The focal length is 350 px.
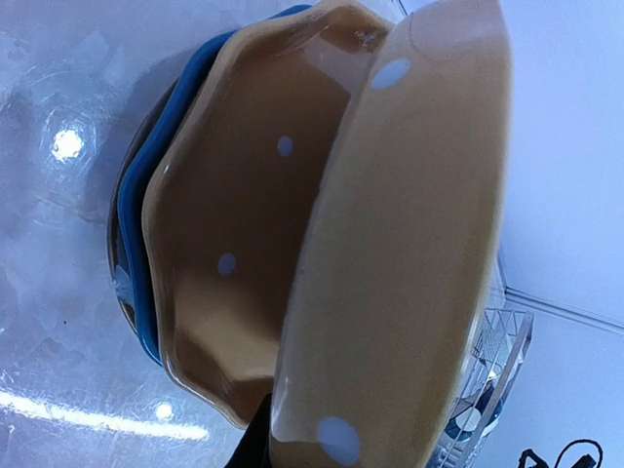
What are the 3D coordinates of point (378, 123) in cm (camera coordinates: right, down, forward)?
(1.3, -2.2, 6.5)

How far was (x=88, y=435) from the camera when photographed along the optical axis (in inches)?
5.12

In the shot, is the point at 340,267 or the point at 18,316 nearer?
the point at 340,267

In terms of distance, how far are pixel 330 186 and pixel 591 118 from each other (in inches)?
13.47

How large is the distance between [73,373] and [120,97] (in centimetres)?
12.5

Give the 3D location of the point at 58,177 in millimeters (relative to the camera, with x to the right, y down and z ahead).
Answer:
(-99, -22, 108)

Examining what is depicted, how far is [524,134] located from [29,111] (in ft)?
1.409

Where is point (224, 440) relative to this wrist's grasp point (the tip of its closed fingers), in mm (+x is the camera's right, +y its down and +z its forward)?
(-62, 89, 107)

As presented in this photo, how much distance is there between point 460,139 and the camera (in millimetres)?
56

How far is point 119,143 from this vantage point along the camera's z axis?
123 mm

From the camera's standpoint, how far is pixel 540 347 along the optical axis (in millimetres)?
795

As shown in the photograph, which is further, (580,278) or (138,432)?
(580,278)

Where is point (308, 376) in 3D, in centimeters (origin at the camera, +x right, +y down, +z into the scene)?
(-0.1, 2.7, 6.1)

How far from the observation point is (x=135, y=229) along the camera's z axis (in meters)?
0.088

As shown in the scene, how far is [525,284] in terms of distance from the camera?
0.806 meters

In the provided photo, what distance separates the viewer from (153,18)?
0.383ft

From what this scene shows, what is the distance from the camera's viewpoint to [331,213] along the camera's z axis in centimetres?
6.6

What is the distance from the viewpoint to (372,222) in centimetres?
6.1

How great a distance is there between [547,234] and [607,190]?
0.650ft

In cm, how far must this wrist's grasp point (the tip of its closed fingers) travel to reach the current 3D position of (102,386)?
11.4

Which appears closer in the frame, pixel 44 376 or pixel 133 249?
pixel 133 249

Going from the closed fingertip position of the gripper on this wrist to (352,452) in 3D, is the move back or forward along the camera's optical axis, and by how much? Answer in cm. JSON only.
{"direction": "back", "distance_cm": 4.2}

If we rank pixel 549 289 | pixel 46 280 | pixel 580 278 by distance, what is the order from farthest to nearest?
pixel 549 289 > pixel 580 278 > pixel 46 280

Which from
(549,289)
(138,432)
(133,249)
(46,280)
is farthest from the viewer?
(549,289)

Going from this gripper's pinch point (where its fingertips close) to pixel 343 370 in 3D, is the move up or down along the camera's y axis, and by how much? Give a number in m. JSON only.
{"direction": "up", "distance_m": 0.027}

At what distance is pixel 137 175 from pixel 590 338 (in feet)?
3.550

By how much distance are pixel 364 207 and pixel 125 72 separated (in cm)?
11.9
